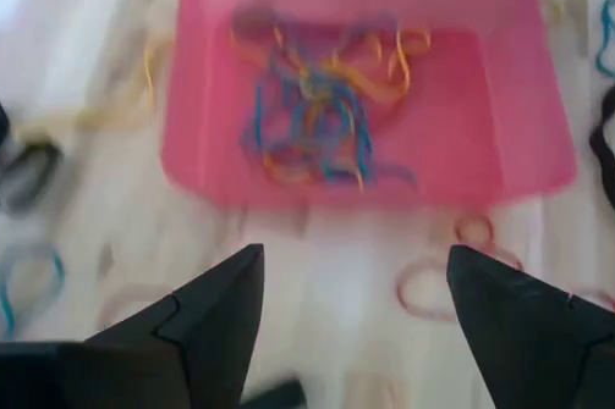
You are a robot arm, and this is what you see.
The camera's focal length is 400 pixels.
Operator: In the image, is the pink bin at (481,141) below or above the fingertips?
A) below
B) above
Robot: B
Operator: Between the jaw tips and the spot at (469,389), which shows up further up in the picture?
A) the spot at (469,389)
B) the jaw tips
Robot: B
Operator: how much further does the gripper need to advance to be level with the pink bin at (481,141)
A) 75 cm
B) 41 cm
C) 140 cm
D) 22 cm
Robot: D
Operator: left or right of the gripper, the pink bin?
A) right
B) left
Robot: A
